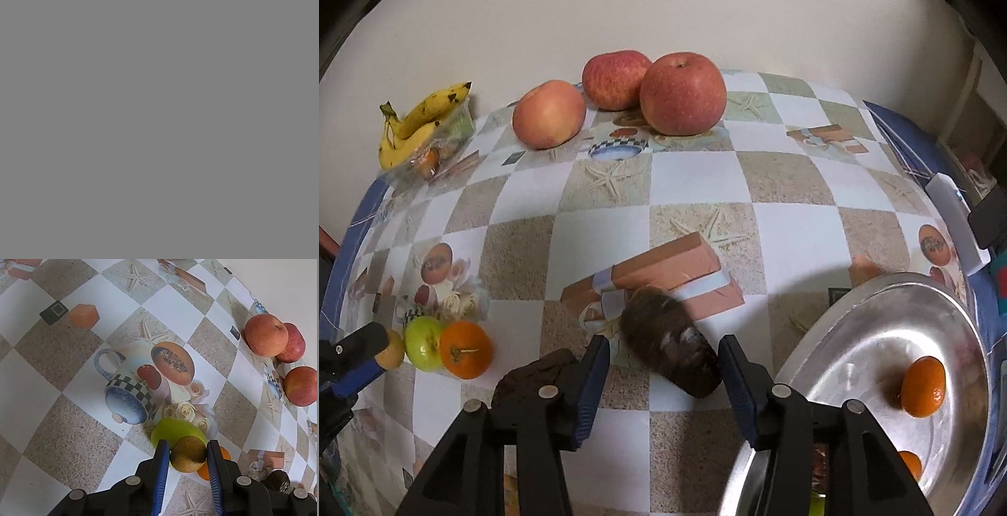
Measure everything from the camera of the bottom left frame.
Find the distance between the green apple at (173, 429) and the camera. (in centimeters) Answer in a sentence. The estimated depth of the green apple at (173, 429) from the camera is 14.3 cm.
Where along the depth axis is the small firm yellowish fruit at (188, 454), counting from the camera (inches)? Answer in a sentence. The z-distance from the camera to the small firm yellowish fruit at (188, 454) is 4.3 in.
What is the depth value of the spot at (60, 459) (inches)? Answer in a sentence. Relative to the camera, the spot at (60, 459) sits at a depth of 5.0 in.
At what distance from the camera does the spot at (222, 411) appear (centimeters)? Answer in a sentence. From where the picture was taken, the spot at (222, 411) is about 20.4 cm away.
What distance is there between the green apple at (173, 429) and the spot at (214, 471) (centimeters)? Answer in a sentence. Between the green apple at (173, 429) and the spot at (214, 471), the distance is 5.9 cm.
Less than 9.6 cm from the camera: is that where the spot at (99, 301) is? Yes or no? no
